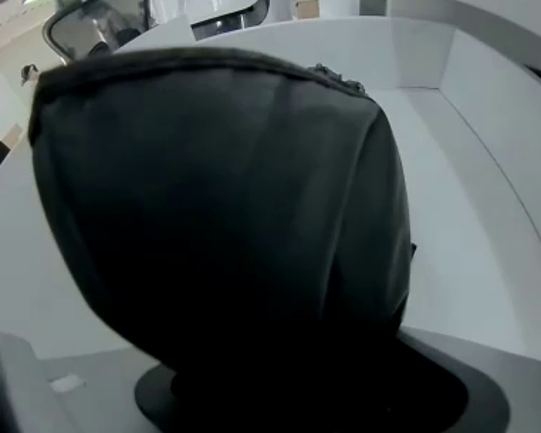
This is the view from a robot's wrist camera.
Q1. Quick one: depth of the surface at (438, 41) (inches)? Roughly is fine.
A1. 6in.

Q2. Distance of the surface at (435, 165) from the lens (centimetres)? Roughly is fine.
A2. 14cm.

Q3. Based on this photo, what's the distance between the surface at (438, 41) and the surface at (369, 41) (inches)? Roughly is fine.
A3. 3in.

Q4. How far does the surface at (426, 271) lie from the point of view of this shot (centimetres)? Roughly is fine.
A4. 10cm.

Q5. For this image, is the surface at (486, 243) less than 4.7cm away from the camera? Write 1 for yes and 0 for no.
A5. 0

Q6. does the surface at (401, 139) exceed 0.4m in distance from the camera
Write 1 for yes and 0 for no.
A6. 0

